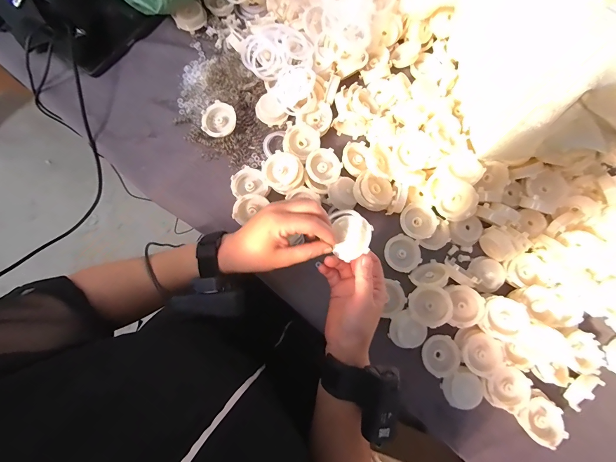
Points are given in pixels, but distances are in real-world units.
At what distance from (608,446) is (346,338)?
0.411 meters

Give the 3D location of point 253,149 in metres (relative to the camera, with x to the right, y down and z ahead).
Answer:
(-0.086, -0.129, 0.477)

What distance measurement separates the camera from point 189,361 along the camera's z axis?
440 mm

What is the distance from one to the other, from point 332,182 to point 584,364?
0.434 m

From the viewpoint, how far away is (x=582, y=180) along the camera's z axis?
464mm

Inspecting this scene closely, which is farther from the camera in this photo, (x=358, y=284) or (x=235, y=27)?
(x=235, y=27)

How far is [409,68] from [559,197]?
32.2 cm

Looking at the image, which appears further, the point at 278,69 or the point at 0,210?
the point at 0,210

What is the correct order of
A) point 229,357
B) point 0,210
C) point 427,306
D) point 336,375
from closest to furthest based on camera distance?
point 336,375 → point 427,306 → point 229,357 → point 0,210

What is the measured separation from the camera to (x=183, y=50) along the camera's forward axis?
1.734ft

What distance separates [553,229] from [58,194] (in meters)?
1.549

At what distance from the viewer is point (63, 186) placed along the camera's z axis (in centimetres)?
119.3

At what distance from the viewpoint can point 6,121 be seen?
119.7 centimetres

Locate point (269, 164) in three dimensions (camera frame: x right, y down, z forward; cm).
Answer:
(-5.7, -9.9, 44.7)

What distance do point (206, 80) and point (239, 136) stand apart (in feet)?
0.353

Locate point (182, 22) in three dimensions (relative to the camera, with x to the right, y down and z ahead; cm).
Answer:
(-21.8, -36.3, 52.1)

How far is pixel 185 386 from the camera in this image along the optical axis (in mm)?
430

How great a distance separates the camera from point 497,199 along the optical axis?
1.502ft

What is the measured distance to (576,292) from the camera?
1.407 feet

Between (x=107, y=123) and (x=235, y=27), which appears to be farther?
(x=235, y=27)

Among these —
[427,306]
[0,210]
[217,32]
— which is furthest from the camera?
[0,210]

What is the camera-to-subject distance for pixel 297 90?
464mm

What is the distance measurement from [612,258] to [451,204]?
0.285 m
